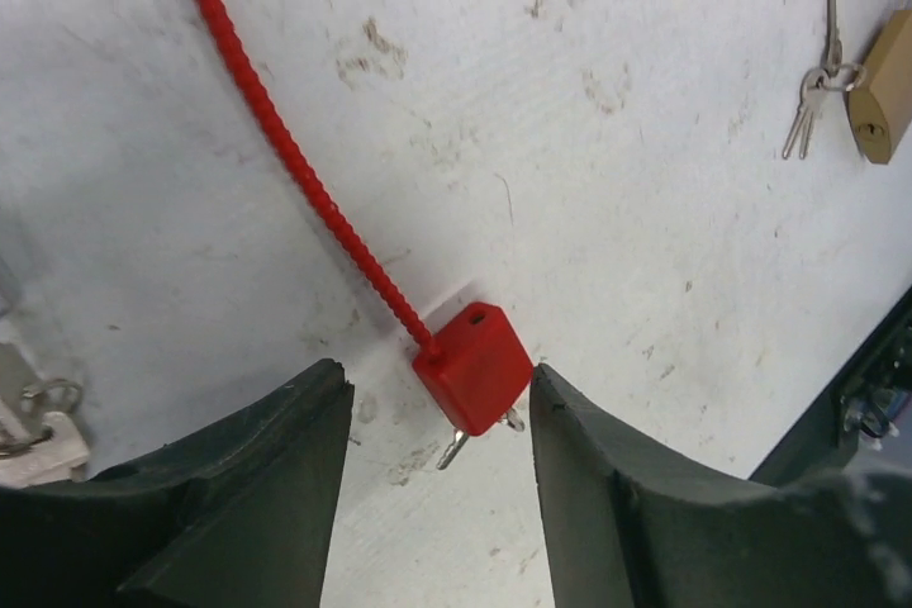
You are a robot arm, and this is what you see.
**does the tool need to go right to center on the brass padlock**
yes

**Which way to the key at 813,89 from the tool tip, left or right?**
right

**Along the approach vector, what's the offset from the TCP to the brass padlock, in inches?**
7.5 inches

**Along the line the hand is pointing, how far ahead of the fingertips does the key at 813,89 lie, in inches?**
7.1 inches

